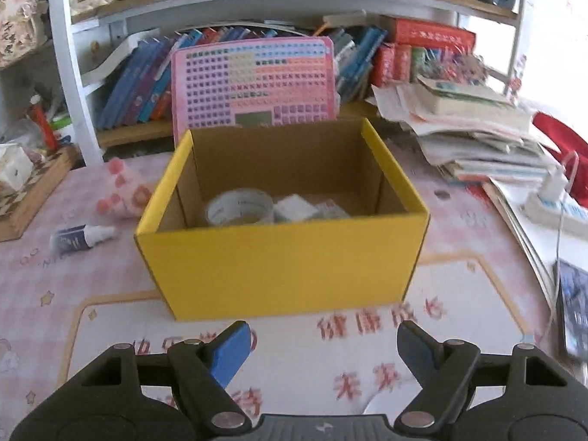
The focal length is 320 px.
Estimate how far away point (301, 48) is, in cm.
52.9
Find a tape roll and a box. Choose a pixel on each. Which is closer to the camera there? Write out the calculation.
Tape roll: at (243, 206), depth: about 40.6 cm
Box: at (358, 261), depth: about 27.4 cm
Compare the depths: 27.4 < 40.6
Closer to the camera: box
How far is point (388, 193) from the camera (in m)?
0.34
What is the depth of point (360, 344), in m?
0.30
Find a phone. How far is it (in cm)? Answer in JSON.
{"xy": [578, 304], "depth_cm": 30.2}
